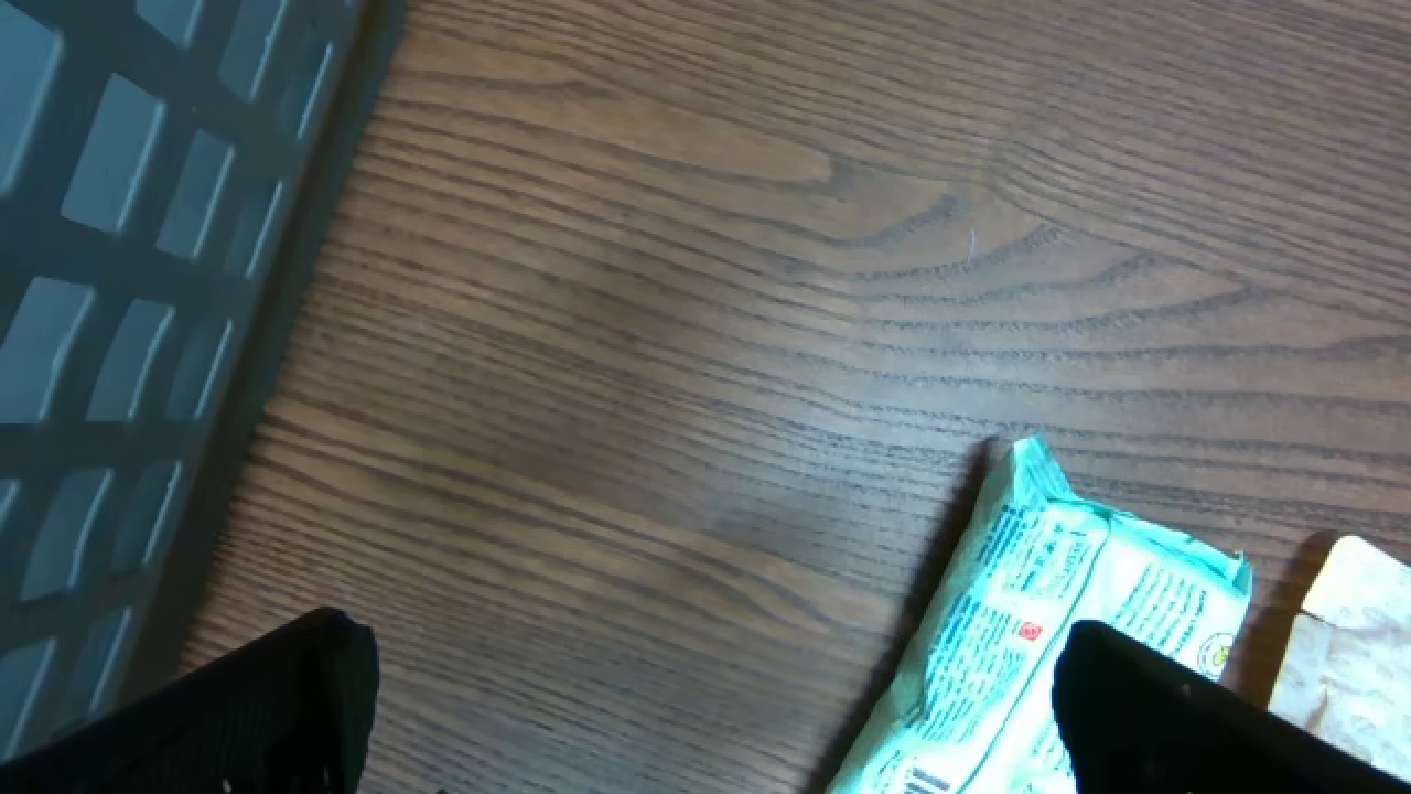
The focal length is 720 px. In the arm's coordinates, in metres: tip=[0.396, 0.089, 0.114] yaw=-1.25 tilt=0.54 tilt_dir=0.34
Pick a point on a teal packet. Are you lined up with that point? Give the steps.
Teal packet: at (1061, 561)
Where the gripper would land: (709, 546)
Offset right in the picture ≈ 0.091 m
Offset up in the picture ≈ 0.000 m
Picture right, in the arm's axes = (cos(yaw), sin(yaw)) = (cos(-1.25), sin(-1.25)) = (0.315, -0.949)
Picture up, in the arm's axes = (-sin(yaw), cos(yaw)) = (0.949, 0.315)
Move = offset right × picture right + offset up × picture up = 0.091 × (0.315, -0.949) + 0.000 × (0.949, 0.315) = (0.029, -0.086) m
New position = tip + move = (0.396, 0.089) + (0.029, -0.086) = (0.425, 0.003) m
Length of the move = √(0.029² + (-0.086)²) = 0.091 m
Lined up (within 0.02 m)? 0.091 ≥ 0.02, so no
